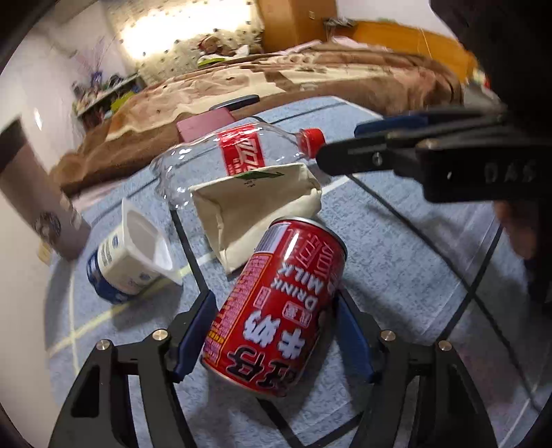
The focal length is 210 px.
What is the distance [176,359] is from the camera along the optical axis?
2.49 inches

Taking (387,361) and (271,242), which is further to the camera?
(271,242)

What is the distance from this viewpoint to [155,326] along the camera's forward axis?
13.3 cm

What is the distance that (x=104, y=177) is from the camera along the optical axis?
1.102 feet

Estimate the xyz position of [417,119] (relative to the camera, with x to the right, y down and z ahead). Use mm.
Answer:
(112, -93, 118)

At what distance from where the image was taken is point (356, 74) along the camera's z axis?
2.034 feet

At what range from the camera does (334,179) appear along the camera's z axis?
7.71 inches

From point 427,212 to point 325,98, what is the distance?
0.976 feet

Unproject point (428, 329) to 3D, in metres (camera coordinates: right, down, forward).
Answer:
(0.105, 0.062, 0.105)

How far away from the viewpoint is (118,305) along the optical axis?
0.15 metres

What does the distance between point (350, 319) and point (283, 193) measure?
10.3 cm

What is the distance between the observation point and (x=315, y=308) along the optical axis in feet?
0.31

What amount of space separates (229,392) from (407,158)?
0.538ft

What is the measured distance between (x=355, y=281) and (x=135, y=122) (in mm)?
729

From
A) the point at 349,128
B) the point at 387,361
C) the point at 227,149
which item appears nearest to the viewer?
the point at 387,361

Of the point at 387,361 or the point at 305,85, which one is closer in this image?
the point at 387,361

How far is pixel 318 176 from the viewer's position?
19.9 centimetres
